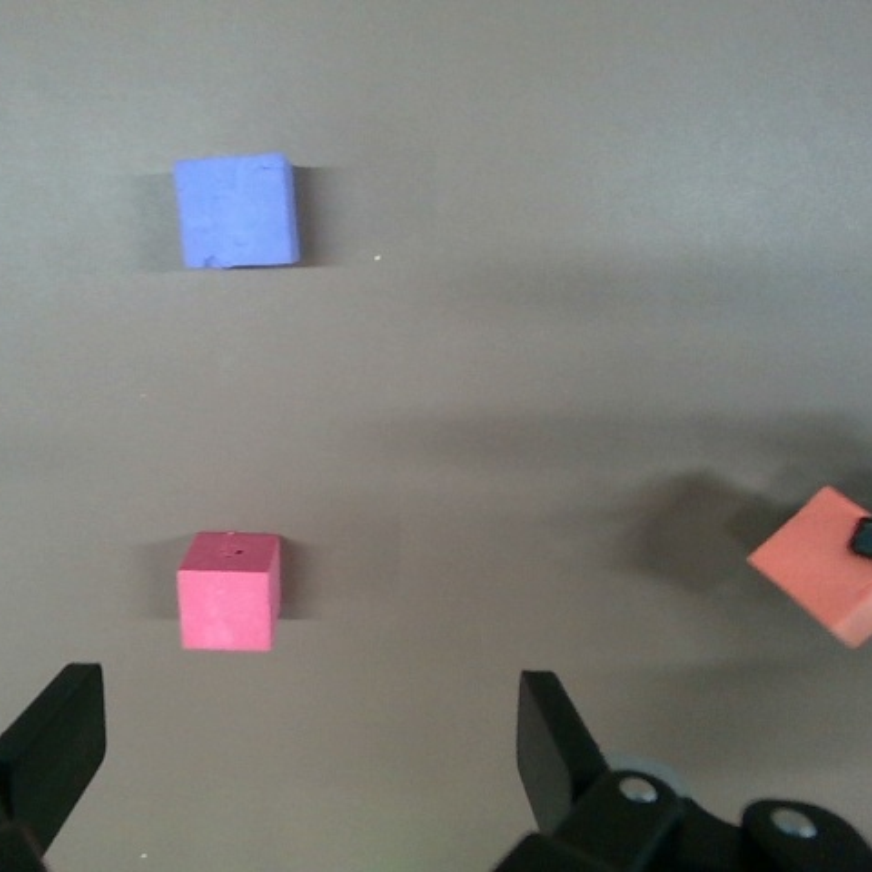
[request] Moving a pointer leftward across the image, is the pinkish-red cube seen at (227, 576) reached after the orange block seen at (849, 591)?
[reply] Yes
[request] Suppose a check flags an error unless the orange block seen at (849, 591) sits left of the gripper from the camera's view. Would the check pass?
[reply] No
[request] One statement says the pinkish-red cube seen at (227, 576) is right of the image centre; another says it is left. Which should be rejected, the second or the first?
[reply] The first
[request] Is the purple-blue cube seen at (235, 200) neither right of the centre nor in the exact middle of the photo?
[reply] Yes
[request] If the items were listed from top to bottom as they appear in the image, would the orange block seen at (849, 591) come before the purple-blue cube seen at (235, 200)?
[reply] No
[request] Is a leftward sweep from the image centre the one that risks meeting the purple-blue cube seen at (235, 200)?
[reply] Yes
